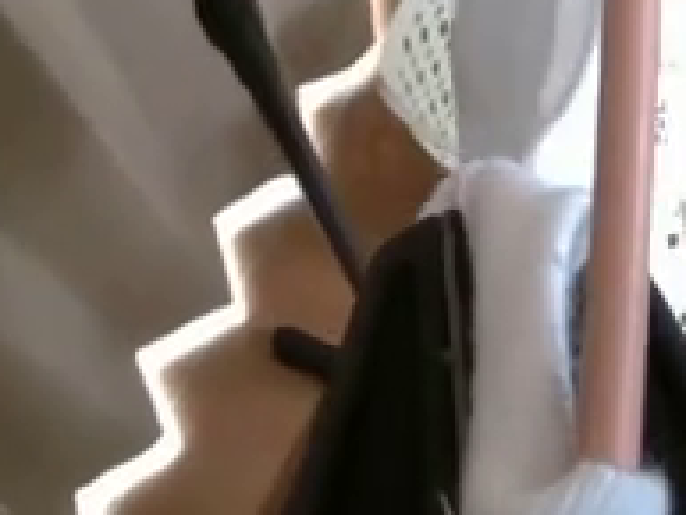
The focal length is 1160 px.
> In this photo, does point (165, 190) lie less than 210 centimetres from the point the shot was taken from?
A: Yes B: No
A
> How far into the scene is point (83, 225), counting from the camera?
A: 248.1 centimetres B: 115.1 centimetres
B
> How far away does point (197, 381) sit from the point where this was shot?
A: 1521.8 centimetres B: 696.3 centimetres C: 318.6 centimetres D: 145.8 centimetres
D
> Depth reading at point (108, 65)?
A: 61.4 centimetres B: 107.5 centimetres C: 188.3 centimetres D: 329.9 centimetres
B
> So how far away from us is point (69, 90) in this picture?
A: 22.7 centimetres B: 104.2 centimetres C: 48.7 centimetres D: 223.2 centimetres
B
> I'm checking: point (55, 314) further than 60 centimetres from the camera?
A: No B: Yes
B
